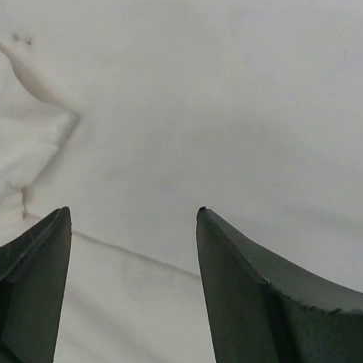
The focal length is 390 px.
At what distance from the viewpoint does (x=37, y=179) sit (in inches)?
10.26

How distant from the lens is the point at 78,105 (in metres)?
0.248

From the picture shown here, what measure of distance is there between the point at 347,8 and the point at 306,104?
54 mm

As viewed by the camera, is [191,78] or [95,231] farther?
[95,231]

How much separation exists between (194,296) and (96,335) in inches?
3.04

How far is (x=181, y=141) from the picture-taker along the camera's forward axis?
0.793 feet

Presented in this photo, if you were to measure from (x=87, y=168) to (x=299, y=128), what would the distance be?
0.132 metres

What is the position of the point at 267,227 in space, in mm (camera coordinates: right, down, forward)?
(50, 27, 242)

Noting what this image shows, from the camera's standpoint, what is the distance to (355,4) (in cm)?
21.6

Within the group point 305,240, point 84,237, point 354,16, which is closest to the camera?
point 354,16

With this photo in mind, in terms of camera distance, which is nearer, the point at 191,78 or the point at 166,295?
the point at 191,78

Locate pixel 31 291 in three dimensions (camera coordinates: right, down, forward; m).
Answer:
(-0.036, 0.026, 0.091)

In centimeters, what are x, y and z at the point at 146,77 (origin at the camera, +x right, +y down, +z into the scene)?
(-2.2, -6.4, 23.8)

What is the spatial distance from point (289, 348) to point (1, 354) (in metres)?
0.052

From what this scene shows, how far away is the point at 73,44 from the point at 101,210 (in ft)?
0.356

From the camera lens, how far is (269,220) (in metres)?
0.241

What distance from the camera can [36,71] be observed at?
0.248 m

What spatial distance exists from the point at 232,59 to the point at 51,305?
172 millimetres

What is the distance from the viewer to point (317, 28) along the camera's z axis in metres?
0.221

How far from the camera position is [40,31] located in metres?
0.243

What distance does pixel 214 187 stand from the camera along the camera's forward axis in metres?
0.243

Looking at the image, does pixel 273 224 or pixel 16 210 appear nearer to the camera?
pixel 273 224

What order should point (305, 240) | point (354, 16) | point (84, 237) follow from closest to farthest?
point (354, 16) → point (305, 240) → point (84, 237)
